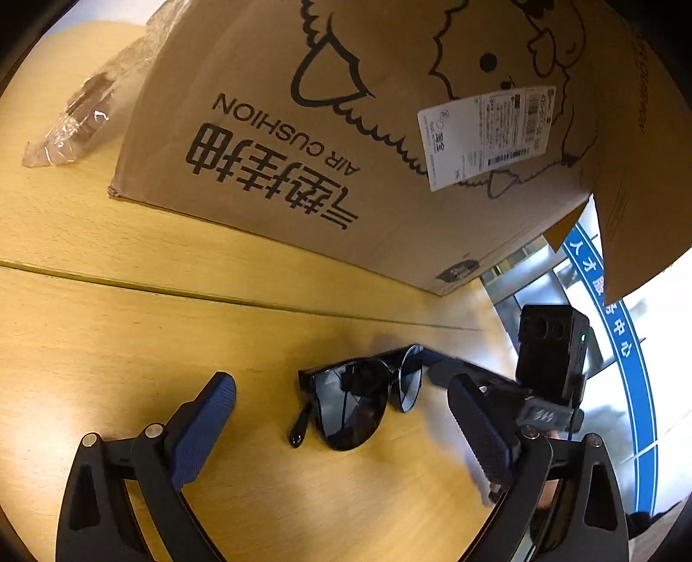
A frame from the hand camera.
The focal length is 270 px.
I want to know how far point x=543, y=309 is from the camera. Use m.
0.190 meters

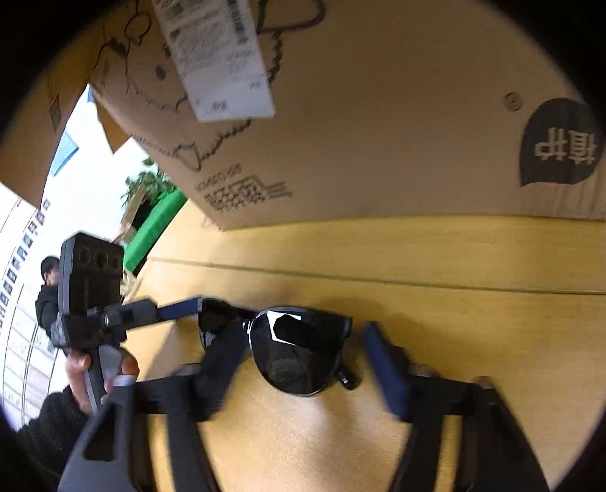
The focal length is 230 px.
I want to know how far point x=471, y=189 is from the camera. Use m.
0.103 meters

